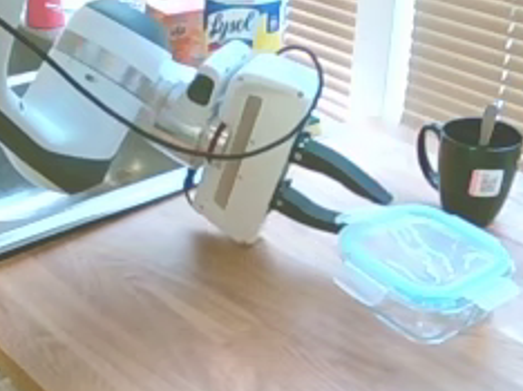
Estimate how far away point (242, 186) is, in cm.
85.7
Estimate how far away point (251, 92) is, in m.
0.797
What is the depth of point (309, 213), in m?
0.843
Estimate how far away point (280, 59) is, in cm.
79.4
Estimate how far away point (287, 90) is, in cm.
77.2
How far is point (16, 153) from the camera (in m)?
0.723
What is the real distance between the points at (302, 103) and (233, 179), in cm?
11.9
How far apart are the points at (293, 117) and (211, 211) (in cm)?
15.5
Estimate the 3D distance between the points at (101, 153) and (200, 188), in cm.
14.6
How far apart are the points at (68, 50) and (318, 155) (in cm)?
24.2
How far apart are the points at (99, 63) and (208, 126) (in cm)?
13.1
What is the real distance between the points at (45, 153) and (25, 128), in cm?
3.6
